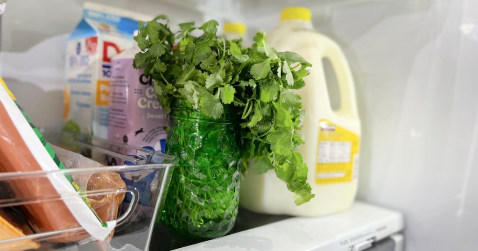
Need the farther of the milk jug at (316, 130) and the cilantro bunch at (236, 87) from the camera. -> milk jug
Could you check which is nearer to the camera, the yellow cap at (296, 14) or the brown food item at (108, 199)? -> brown food item
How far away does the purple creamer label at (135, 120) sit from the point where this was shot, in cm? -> 57.2
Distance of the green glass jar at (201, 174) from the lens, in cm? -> 50.2
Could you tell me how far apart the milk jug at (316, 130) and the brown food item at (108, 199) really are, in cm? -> 26.9
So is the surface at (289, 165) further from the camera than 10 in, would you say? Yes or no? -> yes
